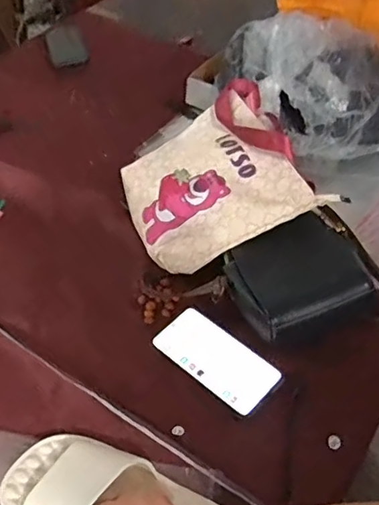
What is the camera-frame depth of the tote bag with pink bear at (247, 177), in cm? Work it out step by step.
Edge pixels: (145, 250), (289, 139)
Actual size across the view: about 25.6 cm
Size in the image = sqrt((289 - 145)^2 + (250 - 139)^2) = 182 px
Focal length: about 510 px
Distance = focal length * actual size / size in the image = 510 * 25.6 / 182 = 71.7 cm
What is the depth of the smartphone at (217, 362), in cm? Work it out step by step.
Edge pixels: (169, 323), (264, 399)
Actual size across the view: about 14.9 cm
Size in the image = sqrt((264 - 169)^2 + (399 - 323)^2) = 122 px
Distance = focal length * actual size / size in the image = 510 * 14.9 / 122 = 62.3 cm
